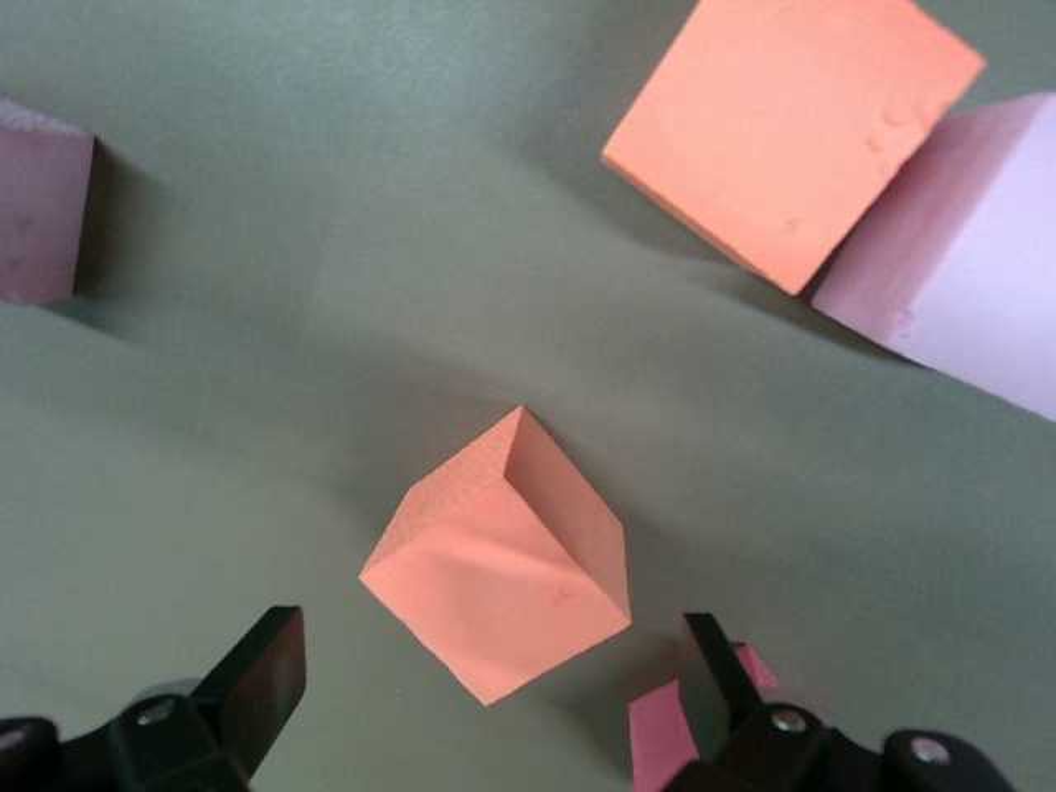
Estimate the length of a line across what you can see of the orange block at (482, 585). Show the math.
Actual span ≈ 8.0 cm
Opposite edges: (417, 638), (596, 495)
Apparent span = sqrt((596 - 417)^2 + (638 - 495)^2) = 229 px
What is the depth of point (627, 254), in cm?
21.6
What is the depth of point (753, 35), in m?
0.140
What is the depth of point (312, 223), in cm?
22.4
